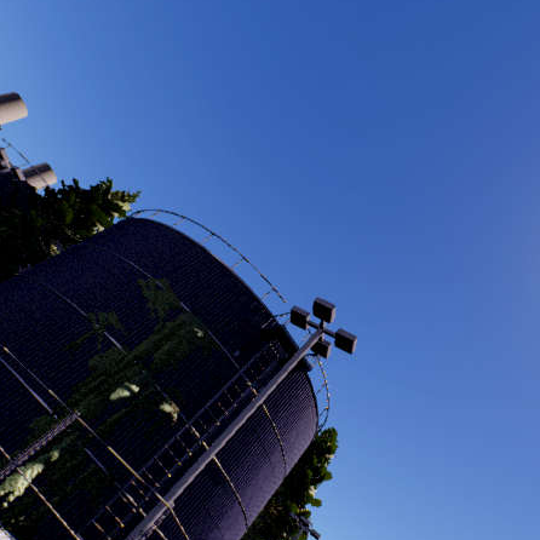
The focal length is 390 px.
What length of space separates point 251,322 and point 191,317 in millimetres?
2869

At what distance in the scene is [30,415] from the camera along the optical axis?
12728 mm

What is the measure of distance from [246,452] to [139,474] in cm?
485

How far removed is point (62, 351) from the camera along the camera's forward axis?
47.0 ft

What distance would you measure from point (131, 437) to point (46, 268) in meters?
9.47

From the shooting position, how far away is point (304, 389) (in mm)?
19012

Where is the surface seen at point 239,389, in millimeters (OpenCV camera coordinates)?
(-1307, 5254, 16381)

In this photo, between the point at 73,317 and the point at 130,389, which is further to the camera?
the point at 73,317

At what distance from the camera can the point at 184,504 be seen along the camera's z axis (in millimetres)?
14119

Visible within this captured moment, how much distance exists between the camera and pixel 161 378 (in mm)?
14889

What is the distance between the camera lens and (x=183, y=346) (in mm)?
15698

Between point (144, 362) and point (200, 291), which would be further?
point (200, 291)

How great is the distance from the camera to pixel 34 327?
14896mm

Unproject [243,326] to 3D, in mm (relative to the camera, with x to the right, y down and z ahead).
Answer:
(-1148, 2669, 17445)

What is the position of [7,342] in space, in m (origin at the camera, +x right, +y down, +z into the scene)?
(-9.62, 2.75, 14.34)

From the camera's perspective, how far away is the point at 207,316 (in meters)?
16.9

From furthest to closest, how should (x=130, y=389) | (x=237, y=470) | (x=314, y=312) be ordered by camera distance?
(x=237, y=470)
(x=130, y=389)
(x=314, y=312)

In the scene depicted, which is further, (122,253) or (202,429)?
(122,253)

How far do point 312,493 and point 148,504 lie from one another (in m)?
20.3

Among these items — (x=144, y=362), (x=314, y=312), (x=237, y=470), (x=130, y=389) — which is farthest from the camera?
(x=237, y=470)

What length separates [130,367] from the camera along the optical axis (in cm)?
1456

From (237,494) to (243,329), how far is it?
282 inches

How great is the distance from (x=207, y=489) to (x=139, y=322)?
23.8 feet
